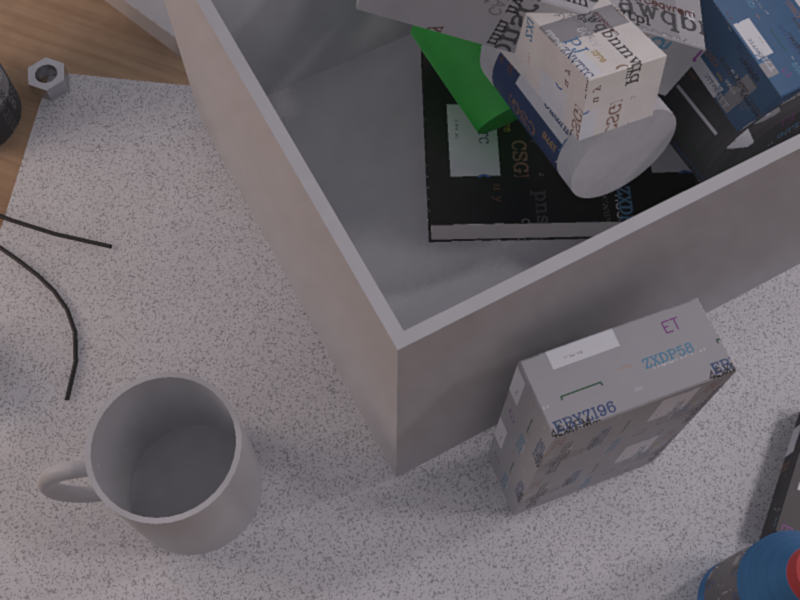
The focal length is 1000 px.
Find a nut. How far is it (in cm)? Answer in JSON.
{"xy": [44, 72], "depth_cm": 73.4}
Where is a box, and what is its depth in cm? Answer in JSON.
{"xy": [605, 404], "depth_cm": 46.1}
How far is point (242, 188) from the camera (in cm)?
67.8
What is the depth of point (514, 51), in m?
0.529
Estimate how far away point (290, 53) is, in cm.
70.2
